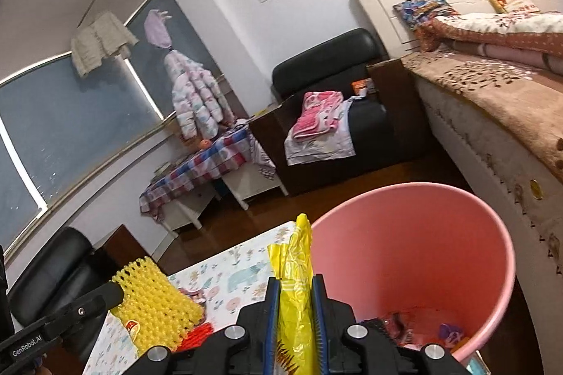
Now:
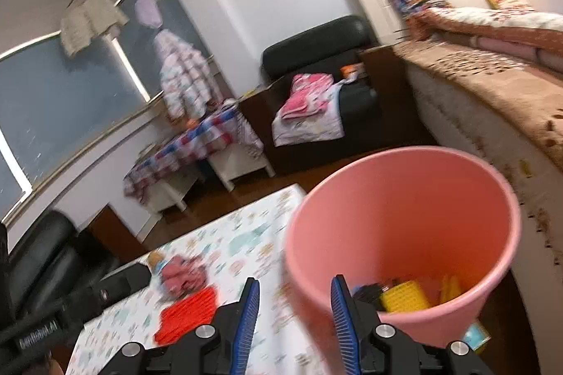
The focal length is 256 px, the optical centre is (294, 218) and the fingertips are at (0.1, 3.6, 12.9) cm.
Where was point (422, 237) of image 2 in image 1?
[422, 274]
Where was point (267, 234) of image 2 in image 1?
[263, 272]
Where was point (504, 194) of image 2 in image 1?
[501, 231]
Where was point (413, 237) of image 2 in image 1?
[413, 274]
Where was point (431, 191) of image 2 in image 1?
[427, 229]
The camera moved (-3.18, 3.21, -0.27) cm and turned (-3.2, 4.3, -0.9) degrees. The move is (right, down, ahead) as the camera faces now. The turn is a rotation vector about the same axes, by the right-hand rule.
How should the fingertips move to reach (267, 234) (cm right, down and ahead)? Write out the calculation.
Match in image 1: (263, 272)
Lens distortion: small
With the camera's turn undone = (263, 272) rotated by (3.2, -4.3, 0.9) degrees = (243, 257)
Shift in x = 243 − 267 = -24 px
Pixels from centre = 243 − 294 = -51 px
Depth = (focal length × move right − pixels from centre × move ahead) ÷ shift = (256 × (-3.18) − (-51) × (-0.27)) ÷ (-24) = (-814.08 − 13.77) ÷ (-24) = -827.85 ÷ (-24) = 34.5 cm
Right of the camera ≈ -3.8 cm
Down from the camera ≈ 2.2 cm
From the fingertips = (right, down, depth) − fingertips = (-3.8, 2.2, 34.5) − (0.1, 3.6, 12.9) = (-3.9, -1.4, 21.6) cm
If I closed now, would that point be between the fingertips? no
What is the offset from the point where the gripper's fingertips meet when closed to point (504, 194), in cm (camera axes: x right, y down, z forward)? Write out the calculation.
Match in image 1: (501, 231)
Lens distortion: too large to triangulate
Depth by eye ≈ 16.5 cm
Right of the camera ≈ 18.3 cm
Down from the camera ≈ -2.1 cm
From the fingertips = (right, down, depth) − fingertips = (18.3, -2.1, 16.5) − (0.1, 3.6, 12.9) = (18.2, -5.7, 3.6) cm
If I closed now, would that point be between the fingertips? no
